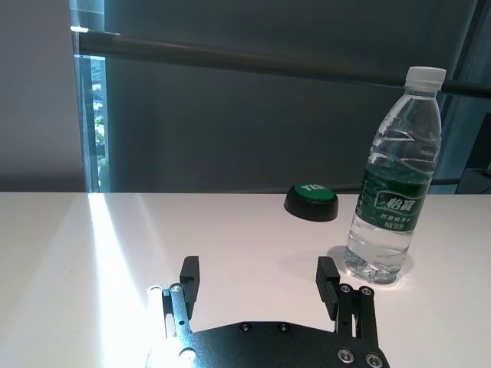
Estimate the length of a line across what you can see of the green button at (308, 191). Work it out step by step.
True size ≈ 6.4 cm
Edge pixels: (294, 189), (334, 195)
Size in pixels = sqrt((334 - 294)^2 + (195 - 189)^2) = 40 px
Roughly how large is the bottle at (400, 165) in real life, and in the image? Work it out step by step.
True size ≈ 22.8 cm
Edge pixels: (370, 281), (426, 67)
Size in pixels = sqrt((426 - 370)^2 + (281 - 67)^2) = 221 px
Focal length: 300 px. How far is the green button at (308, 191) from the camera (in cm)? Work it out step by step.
Depth = focal length * true size / size in pixels = 300 * 6.4 / 40 = 48.0 cm
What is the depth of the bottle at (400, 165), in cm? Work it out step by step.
Depth = focal length * true size / size in pixels = 300 * 22.8 / 221 = 31.0 cm
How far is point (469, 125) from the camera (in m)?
1.433
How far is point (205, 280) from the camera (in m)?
0.315
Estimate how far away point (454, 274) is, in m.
0.371
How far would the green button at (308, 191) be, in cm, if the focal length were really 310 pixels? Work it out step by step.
Depth = focal length * true size / size in pixels = 310 * 6.4 / 40 = 49.6 cm
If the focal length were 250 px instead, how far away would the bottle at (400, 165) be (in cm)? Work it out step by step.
Depth = focal length * true size / size in pixels = 250 * 22.8 / 221 = 25.8 cm
